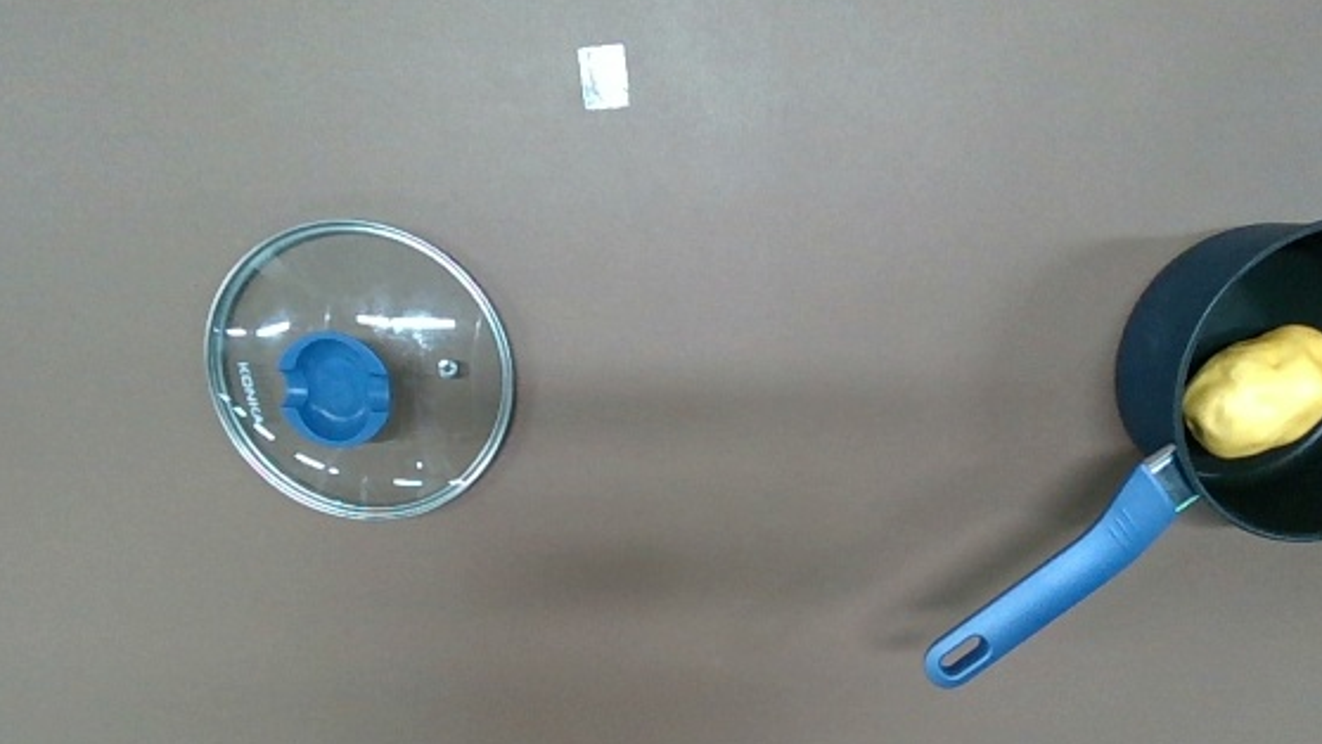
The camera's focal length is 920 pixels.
**Question:** To tow the lid toward the nearer side edge of the picture, do you pull it right?
1: no 2: yes
**Answer:** 1

**Question:** If we cropped this photo down to only its right half, would the lid still be in it?
1: no 2: yes
**Answer:** 1

